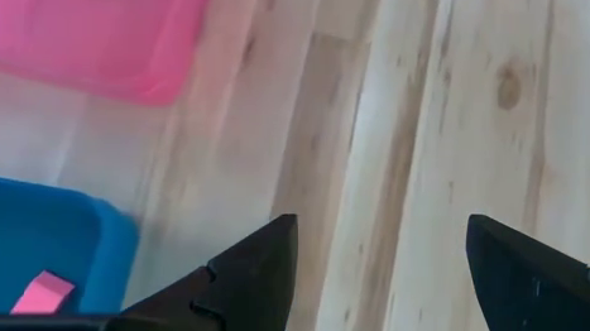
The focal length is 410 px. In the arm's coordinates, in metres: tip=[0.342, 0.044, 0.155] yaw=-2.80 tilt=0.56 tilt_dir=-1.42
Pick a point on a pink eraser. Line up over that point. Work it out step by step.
Pink eraser: at (44, 293)
Spot straight below the gripper: (339, 242)
Error right in the picture ≈ -0.176 m
Error up in the picture ≈ -0.031 m
Picture right, in the arm's axes = (cos(yaw), sin(yaw)) = (cos(-2.80), sin(-2.80)) = (-0.942, -0.335)
Picture up, in the arm's axes = (-sin(yaw), cos(yaw)) = (0.335, -0.942)
Move = error right × picture right + error up × picture up = -0.176 × (-0.942, -0.335) + (-0.031) × (0.335, -0.942) = (0.155, 0.088) m
Target = tip + move = (0.342, 0.044) + (0.155, 0.088) = (0.497, 0.132) m
Length of the move = √(0.155² + 0.088²) = 0.178 m
Lined up before the move (within 0.02 m)? 0.178 ≥ 0.02, so no
